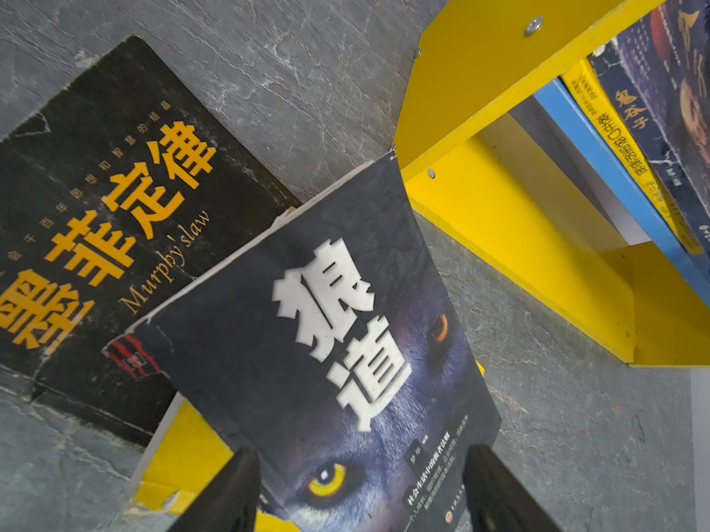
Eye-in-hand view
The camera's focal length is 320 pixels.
Leave the leftmost of the two items and take the other. Which one gets taken, the black book near column 65, row 224 or the dark wolf-eye book near column 314, row 348?
the dark wolf-eye book
Suppose the dark wolf-eye book near column 314, row 348 is rotated so it points at the black book near column 65, row 224. Does it then point left or right in the camera's view?
left
